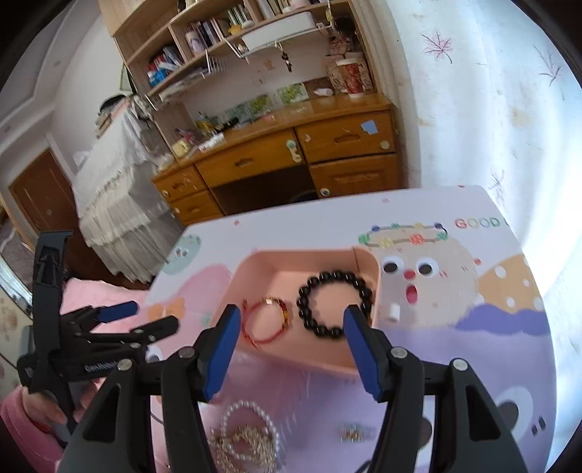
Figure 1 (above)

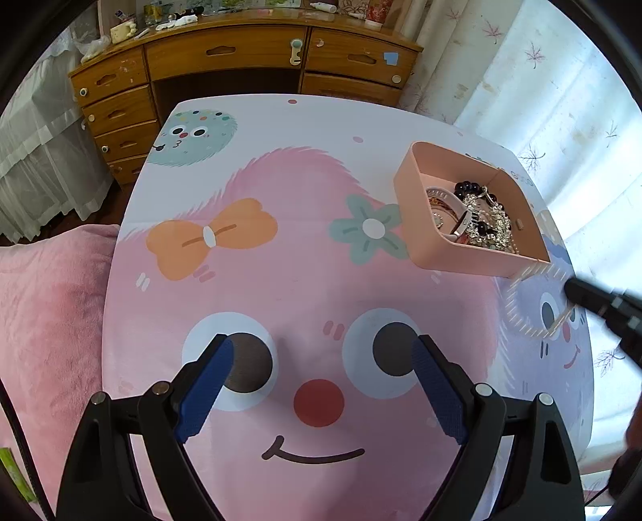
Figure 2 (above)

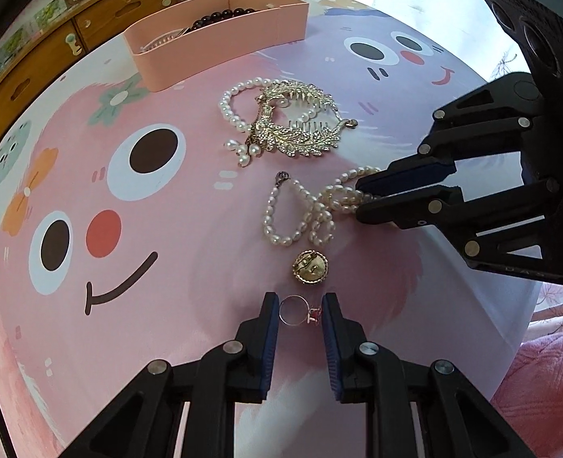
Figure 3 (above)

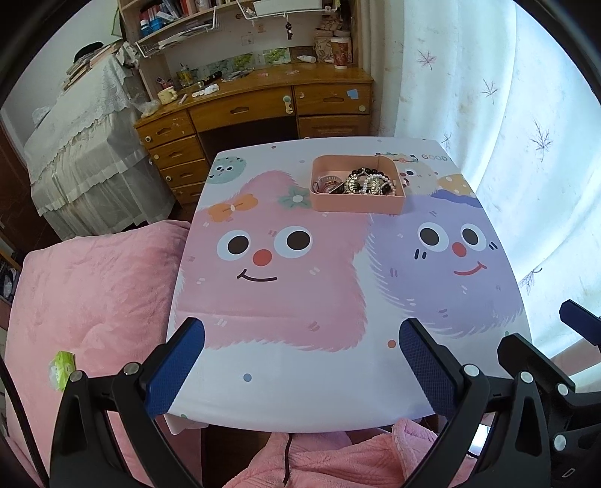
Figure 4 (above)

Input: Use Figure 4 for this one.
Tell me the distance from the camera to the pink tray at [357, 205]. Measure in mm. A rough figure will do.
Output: 413 millimeters.
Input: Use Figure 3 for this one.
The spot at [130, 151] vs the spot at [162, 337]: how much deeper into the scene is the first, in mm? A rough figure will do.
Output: 43 millimeters.
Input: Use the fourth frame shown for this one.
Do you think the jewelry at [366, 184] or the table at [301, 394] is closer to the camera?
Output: The table.
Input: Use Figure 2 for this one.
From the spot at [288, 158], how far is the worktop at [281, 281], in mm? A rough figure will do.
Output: 133 millimeters.
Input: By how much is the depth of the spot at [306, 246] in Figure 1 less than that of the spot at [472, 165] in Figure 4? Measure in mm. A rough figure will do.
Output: 86 millimeters.
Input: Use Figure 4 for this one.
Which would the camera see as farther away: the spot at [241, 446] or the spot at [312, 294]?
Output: The spot at [241, 446].
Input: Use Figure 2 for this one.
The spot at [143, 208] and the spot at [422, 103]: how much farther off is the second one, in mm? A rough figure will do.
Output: 388 millimeters.
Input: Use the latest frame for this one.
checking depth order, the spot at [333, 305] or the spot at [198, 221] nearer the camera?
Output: The spot at [333, 305].
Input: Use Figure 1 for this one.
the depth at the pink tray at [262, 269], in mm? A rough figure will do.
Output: 306 millimeters.
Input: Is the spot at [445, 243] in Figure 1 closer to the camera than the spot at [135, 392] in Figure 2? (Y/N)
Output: N.
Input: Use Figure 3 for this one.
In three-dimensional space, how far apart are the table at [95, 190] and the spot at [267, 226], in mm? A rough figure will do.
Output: 139 millimeters.
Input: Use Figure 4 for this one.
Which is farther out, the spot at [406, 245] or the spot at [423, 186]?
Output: The spot at [423, 186].
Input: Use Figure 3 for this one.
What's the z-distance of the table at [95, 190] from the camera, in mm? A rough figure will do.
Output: 151 millimeters.
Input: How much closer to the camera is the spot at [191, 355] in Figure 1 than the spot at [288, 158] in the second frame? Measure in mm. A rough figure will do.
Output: 160 millimeters.
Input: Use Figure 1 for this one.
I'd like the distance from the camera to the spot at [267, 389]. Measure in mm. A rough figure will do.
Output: 206 millimeters.
